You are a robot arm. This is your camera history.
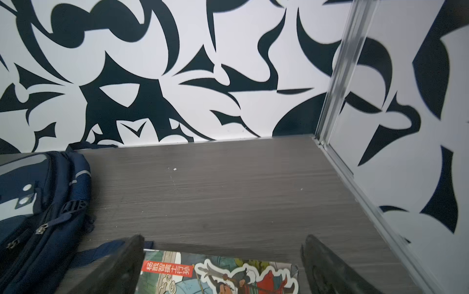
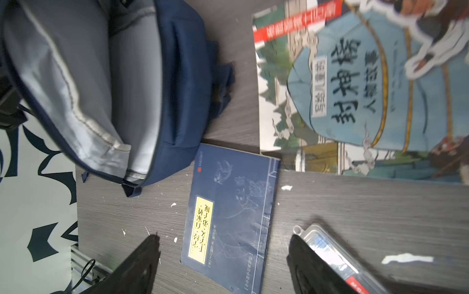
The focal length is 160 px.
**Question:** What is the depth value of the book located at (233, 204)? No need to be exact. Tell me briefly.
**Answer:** 24 centimetres from the camera.

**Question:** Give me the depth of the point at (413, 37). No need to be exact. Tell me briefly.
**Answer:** Roughly 14 centimetres from the viewpoint.

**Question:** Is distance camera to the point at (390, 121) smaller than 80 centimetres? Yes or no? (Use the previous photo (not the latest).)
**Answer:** yes

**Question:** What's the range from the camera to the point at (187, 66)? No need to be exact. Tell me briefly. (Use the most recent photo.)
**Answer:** That's 20 centimetres.

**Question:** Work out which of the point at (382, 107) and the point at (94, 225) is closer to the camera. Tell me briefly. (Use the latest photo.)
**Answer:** I'd say the point at (382, 107).

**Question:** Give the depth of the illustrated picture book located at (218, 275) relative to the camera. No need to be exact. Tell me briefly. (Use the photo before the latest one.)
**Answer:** Roughly 23 centimetres.

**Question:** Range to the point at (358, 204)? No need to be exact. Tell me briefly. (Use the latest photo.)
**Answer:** Roughly 16 centimetres from the viewpoint.

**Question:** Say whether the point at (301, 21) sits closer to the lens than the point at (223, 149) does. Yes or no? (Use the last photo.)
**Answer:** yes

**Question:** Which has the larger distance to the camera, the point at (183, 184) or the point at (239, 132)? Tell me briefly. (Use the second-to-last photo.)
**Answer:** Farther: the point at (239, 132)

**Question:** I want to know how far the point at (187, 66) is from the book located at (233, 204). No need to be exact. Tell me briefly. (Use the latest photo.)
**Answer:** About 18 centimetres.

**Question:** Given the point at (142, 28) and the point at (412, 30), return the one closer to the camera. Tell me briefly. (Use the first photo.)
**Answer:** The point at (412, 30).

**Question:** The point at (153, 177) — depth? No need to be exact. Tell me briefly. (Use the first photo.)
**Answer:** The point at (153, 177) sits about 42 centimetres away.

